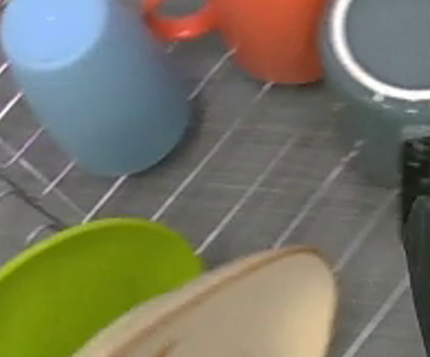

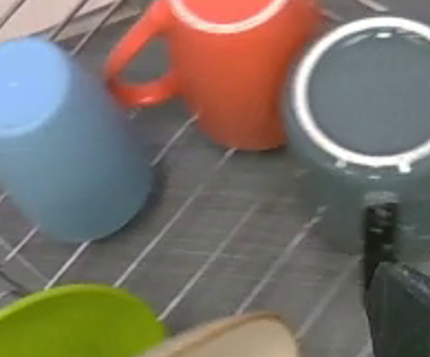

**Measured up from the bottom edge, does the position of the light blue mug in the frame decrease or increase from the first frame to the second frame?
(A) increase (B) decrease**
(B) decrease

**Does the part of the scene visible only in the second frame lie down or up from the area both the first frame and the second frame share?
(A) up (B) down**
(A) up

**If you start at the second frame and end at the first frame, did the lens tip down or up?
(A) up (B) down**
(B) down

